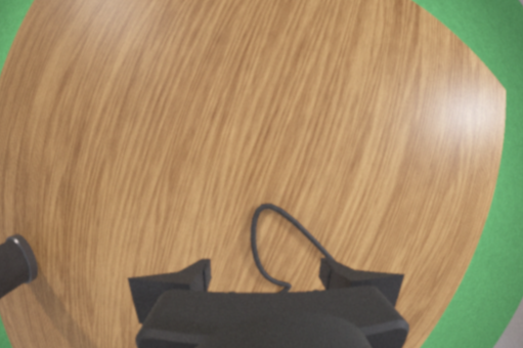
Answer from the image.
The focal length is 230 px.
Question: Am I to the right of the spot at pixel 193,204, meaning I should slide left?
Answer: Yes

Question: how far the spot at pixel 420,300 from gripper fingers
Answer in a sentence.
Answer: Right now, the spot at pixel 420,300 is 32.2 centimetres from the gripper tips.

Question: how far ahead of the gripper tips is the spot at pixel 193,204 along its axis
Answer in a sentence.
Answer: Measured along the approach axis, the fingertips are short of the spot at pixel 193,204 by 11.4 centimetres.

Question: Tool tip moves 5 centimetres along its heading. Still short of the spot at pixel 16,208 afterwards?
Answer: Yes

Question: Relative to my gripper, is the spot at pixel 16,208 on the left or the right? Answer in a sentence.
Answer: The side of the gripper that the spot at pixel 16,208 is on is the left.

